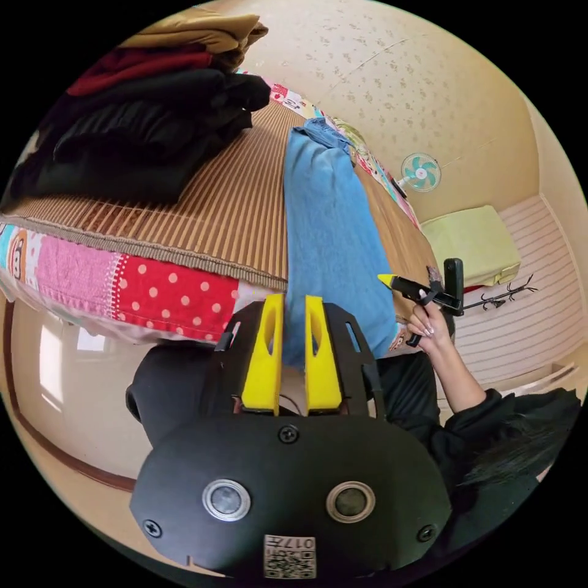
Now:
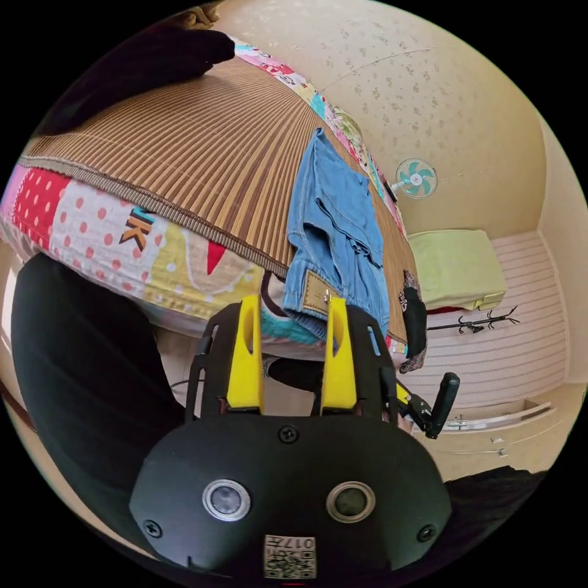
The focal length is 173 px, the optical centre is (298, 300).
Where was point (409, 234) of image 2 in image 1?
[421, 223]
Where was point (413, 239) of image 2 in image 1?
[426, 227]
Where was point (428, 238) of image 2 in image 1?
[440, 223]
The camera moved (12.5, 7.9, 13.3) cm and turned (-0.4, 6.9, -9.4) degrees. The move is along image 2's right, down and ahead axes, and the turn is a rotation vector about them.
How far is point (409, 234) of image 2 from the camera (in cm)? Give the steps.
Match in image 1: (421, 223)
Lens distortion: too large to triangulate
Depth ≈ 200.3 cm
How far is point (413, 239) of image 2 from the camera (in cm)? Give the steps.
Match in image 1: (426, 227)
Lens distortion: too large to triangulate
Depth ≈ 197.7 cm
